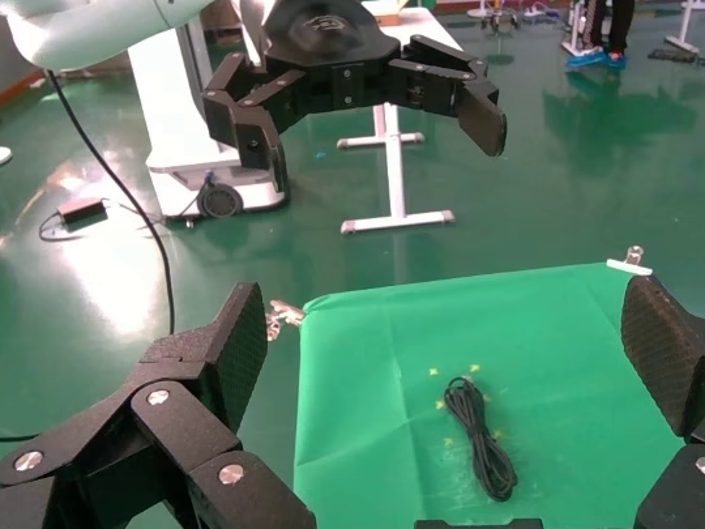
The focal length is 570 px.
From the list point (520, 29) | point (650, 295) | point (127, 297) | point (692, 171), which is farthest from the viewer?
point (520, 29)

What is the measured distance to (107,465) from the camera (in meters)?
0.095

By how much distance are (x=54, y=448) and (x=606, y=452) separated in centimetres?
70.2

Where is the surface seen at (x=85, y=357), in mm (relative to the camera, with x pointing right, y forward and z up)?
(-642, 1442, -225)

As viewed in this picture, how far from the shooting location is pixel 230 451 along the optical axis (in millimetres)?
89

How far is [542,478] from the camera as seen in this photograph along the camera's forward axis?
0.646 metres

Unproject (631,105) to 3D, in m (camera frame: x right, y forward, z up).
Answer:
(1.285, 2.506, 0.735)

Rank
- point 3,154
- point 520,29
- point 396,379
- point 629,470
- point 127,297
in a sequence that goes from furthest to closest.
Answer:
point 520,29 > point 3,154 > point 127,297 > point 396,379 > point 629,470

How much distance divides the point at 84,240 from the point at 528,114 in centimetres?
185.0

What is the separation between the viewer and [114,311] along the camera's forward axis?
159.1 cm

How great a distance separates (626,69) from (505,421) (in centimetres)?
288.2

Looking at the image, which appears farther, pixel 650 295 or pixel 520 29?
pixel 520 29

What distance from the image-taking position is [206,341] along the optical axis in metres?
0.122

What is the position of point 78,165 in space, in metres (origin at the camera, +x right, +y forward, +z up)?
(-1.132, 2.487, 0.414)

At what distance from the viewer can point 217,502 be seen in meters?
0.079

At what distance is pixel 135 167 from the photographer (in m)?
2.448

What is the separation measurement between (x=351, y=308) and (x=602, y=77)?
256.4 cm

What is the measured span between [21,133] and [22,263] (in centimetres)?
132.8

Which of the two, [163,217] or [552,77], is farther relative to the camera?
[552,77]

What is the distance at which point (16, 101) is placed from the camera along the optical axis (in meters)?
3.366

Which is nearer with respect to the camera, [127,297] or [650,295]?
[650,295]

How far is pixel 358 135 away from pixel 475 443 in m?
1.951

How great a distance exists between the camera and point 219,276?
1648 millimetres
